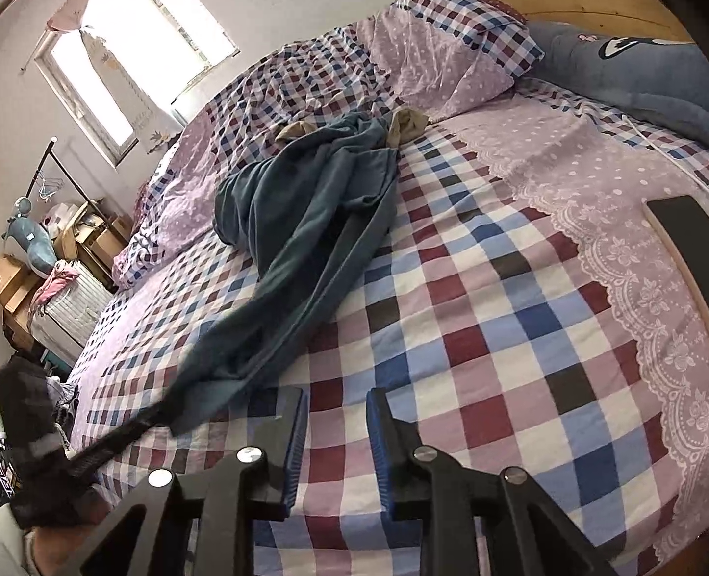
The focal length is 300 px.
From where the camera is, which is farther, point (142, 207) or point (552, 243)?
point (142, 207)

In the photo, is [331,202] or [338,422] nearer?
[338,422]

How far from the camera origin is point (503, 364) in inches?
5.85

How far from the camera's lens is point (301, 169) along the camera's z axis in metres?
0.350

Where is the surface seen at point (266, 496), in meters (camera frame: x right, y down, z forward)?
(-0.021, 0.050, 0.057)

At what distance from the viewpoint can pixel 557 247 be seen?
7.07 inches

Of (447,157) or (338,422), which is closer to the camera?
(338,422)

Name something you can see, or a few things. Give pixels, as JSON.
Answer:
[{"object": "pillow", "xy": [449, 53]}, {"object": "basket", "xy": [72, 298]}, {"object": "blue blanket", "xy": [636, 77]}]

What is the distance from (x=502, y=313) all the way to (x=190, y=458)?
0.871 ft

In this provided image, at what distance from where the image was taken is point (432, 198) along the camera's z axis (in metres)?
0.323

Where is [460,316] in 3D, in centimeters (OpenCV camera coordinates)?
(6.8, 1.7, 18.4)

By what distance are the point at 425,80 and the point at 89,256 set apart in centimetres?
171.5

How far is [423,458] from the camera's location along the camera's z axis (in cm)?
6.9

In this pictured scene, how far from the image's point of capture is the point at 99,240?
1171mm

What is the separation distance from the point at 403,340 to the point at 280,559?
0.167m

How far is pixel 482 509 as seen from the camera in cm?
5.7

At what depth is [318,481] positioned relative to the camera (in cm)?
15.4

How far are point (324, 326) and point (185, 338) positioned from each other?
0.195m
